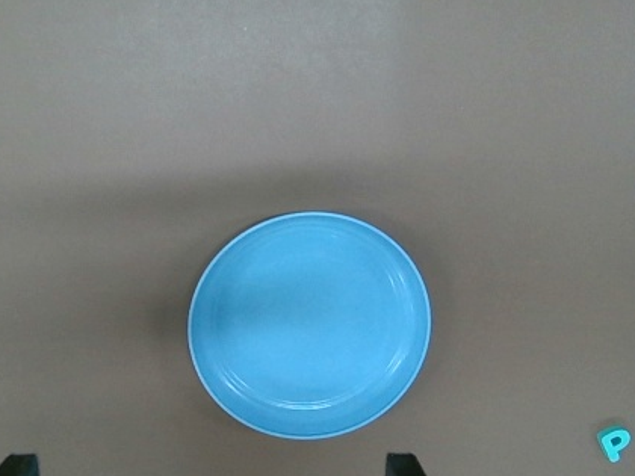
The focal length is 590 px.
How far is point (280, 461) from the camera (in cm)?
53.1
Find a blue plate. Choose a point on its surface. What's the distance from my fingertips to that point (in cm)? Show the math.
Where the fingertips would meet: pixel (214, 466), depth ≈ 16.4 cm
Blue plate: pixel (312, 310), depth ≈ 49.1 cm
Ahead = object depth - fingertip depth = 49.1 - 16.4 = 32.7 cm
Right of the fingertips ≈ 6.1 cm
Down from the fingertips ≈ -0.8 cm
Straight-line distance = √(ahead² + right² + down²) = √(32.7² + 6.1² + (-0.8)²) = 33.3 cm
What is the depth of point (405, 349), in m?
0.492
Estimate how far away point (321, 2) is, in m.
0.437
